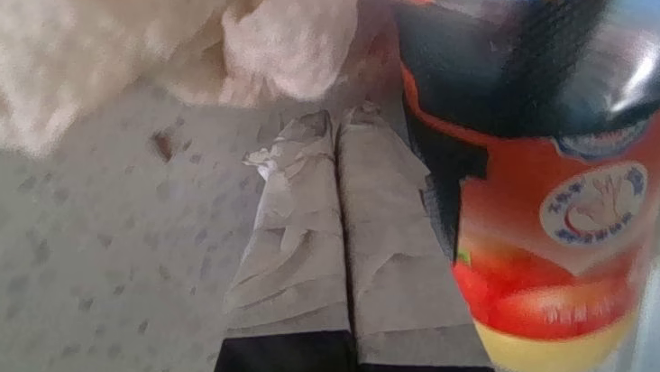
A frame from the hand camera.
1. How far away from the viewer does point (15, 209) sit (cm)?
9 centimetres
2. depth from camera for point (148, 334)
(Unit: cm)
12 centimetres
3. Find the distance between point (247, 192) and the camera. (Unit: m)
0.12 metres
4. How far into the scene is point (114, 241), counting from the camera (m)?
0.11 metres
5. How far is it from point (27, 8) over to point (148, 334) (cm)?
7 centimetres
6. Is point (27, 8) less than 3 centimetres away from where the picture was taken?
no
